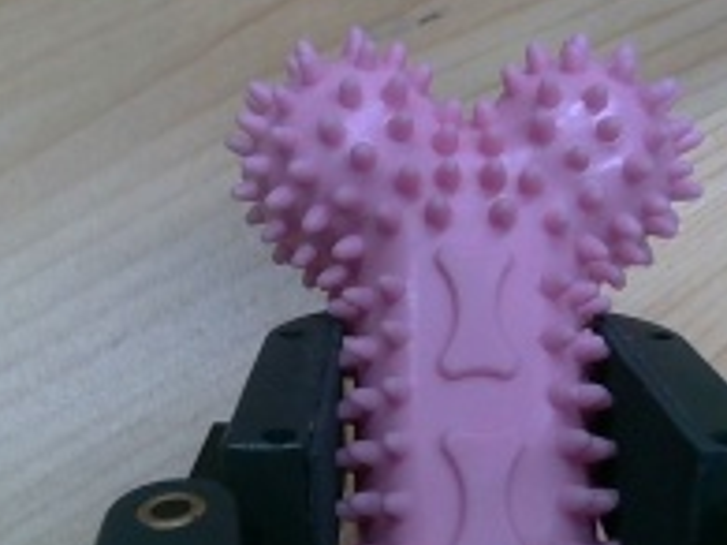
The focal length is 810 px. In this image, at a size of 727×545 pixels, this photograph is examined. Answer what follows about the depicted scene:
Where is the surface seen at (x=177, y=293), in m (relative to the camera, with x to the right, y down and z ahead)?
(-0.034, 0.004, 0.151)

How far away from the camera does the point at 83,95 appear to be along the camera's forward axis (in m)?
0.17

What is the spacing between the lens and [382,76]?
0.10 m

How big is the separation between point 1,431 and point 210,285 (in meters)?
0.04

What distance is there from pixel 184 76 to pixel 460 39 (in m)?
0.06

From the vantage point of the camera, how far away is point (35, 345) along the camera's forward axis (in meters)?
0.15

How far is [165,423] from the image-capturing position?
141mm

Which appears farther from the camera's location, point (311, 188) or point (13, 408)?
point (13, 408)

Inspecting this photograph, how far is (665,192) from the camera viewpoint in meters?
0.10

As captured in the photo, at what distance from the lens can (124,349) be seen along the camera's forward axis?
14.6 centimetres

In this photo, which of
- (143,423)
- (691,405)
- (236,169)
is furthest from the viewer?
(236,169)

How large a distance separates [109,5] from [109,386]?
84 millimetres

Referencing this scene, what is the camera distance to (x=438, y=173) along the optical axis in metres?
0.09

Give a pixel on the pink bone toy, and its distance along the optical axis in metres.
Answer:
[467, 349], 0.087 metres

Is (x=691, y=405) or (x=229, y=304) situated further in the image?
(x=229, y=304)

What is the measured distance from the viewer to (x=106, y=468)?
138mm

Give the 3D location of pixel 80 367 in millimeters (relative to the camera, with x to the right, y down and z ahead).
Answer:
(-51, 17, 145)

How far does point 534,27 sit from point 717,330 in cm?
7.6
